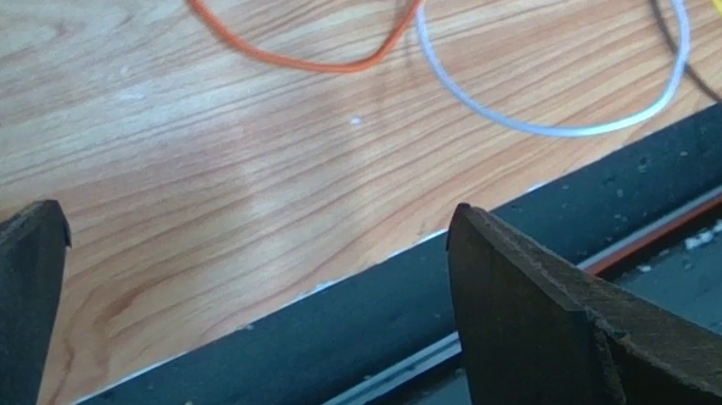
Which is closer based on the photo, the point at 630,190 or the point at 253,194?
the point at 253,194

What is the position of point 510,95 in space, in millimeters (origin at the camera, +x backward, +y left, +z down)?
(-236, -42, -31)

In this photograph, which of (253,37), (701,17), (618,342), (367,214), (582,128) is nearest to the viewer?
(618,342)

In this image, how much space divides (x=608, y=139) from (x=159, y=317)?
15.3 cm

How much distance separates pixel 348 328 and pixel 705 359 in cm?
14.0

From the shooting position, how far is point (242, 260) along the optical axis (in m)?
0.194

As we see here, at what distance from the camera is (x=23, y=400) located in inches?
4.79

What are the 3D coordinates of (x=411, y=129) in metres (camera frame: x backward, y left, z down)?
(-0.218, -0.013, -0.020)

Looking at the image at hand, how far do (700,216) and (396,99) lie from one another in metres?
0.137

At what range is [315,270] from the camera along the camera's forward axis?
0.205 meters

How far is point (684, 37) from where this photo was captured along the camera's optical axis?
273 mm

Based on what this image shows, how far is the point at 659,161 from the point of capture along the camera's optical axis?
0.278 meters

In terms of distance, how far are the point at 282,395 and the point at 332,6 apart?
10.1 cm

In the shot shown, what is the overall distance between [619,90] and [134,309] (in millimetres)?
167

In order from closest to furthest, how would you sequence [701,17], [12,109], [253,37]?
[12,109]
[253,37]
[701,17]

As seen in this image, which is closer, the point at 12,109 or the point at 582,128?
the point at 12,109

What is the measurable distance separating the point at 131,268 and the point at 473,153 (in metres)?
0.103

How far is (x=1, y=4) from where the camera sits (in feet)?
0.512

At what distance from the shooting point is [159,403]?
7.44 inches

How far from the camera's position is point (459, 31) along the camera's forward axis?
0.224 meters

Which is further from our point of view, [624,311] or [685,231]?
[685,231]

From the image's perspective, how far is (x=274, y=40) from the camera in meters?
0.192

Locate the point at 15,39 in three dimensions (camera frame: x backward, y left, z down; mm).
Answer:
(-159, 74, -34)
